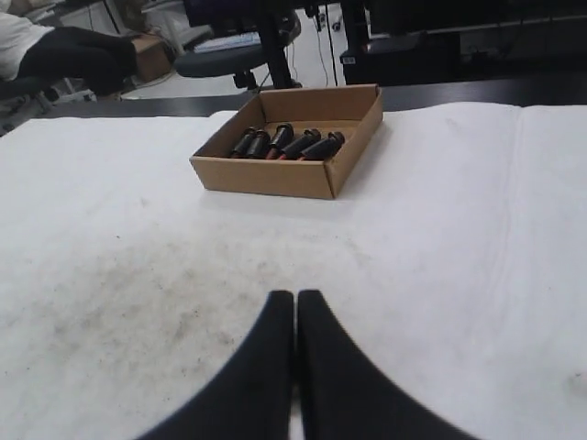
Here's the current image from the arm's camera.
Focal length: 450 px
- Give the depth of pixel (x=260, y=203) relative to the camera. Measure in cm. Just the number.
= 42.4
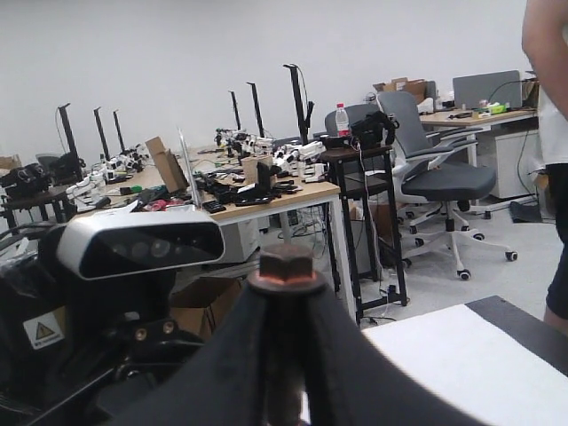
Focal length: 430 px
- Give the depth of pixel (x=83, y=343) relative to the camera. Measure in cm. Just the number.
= 21.5
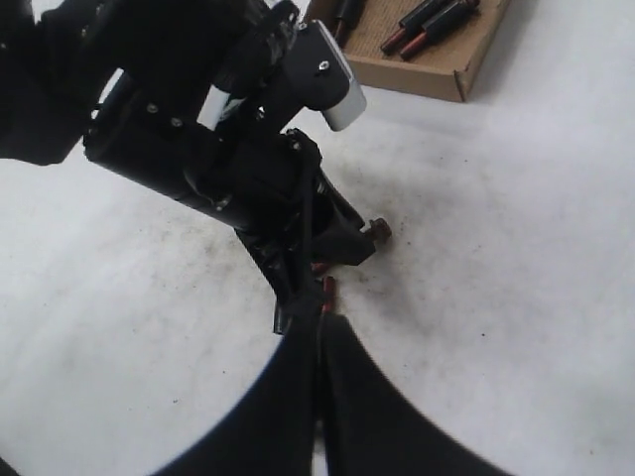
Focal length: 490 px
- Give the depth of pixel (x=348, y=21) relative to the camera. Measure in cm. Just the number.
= 44.0
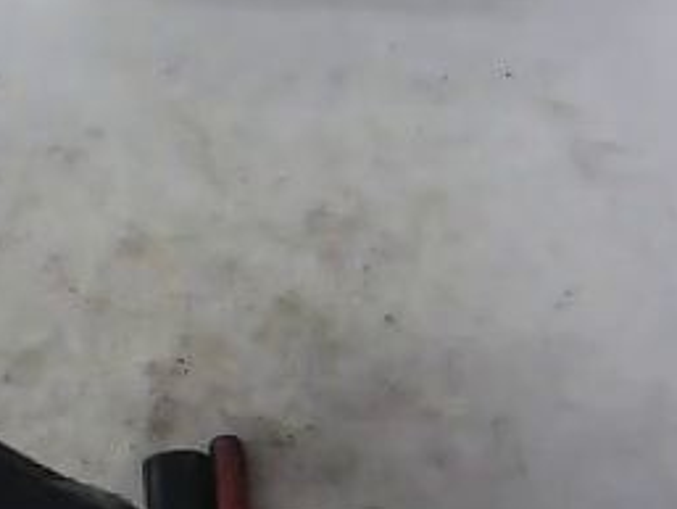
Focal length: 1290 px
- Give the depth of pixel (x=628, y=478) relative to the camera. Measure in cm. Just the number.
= 30.4
